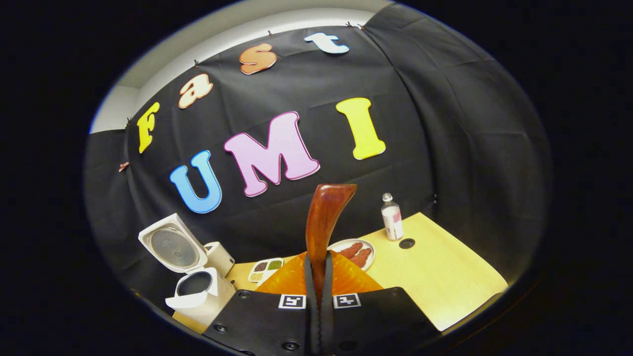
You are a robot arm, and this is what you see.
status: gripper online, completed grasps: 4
Input: From the surface at (382, 125), how far is the dark reddish-brown wooden spoon at (324, 222)?
Output: 682 millimetres
Input: Are the camera and the dark reddish-brown wooden spoon at (324, 222) separated by more than 200 millimetres? True or false?
Output: false
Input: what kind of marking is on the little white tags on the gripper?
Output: they have black blocky square patterns, like fiducial codes.
Input: How far does the surface at (223, 228) lie from the point of view of this shot?
Output: 679 millimetres
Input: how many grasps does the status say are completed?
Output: it says 4 grasps are completed.
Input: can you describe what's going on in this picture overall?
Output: it's a fisheye view over a light wooden table, with a gripper at the bottom and a reddish-brown wooden-looking object between its fingers. a few things sit on the table, including a white lidded item, a bottle and a plate. behind it all hangs a black cloth with big colorful letters on it.
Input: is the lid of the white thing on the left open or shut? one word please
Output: open
